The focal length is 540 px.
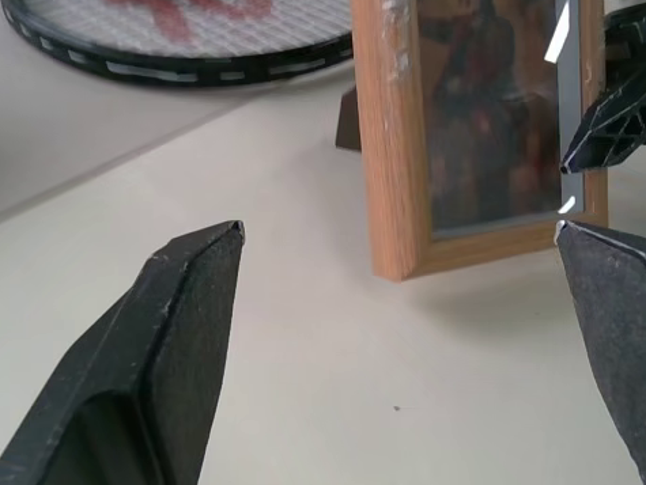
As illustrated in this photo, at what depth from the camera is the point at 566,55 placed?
206 mm

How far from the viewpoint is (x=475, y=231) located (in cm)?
21.1

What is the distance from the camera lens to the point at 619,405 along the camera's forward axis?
80 millimetres

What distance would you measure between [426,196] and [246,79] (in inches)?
6.52

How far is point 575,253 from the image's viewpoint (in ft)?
0.313

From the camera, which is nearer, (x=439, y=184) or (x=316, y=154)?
(x=439, y=184)

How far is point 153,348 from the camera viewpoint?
0.217 ft

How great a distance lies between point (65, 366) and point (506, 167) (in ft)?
0.615

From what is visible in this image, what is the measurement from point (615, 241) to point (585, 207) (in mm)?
155

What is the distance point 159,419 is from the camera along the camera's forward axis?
0.066 m

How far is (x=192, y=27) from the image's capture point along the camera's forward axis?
34.6 cm

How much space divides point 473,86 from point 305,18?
0.660 feet

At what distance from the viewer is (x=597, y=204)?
8.71 inches

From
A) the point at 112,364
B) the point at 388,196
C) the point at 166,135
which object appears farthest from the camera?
the point at 166,135

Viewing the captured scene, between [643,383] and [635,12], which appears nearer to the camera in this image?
[643,383]

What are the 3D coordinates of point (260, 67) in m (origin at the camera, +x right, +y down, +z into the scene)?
(-0.037, -0.106, 0.319)

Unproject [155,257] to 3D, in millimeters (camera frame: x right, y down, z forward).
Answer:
(-25, 2, 83)

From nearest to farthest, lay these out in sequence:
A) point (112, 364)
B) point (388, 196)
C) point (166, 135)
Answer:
point (112, 364)
point (388, 196)
point (166, 135)

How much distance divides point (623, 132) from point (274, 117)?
0.605 ft

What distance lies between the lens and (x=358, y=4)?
18.3 cm

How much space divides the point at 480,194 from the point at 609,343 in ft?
0.447

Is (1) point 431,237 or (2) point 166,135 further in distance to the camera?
(2) point 166,135

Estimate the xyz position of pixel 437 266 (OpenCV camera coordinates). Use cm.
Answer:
(4.4, 0.9, 20.7)
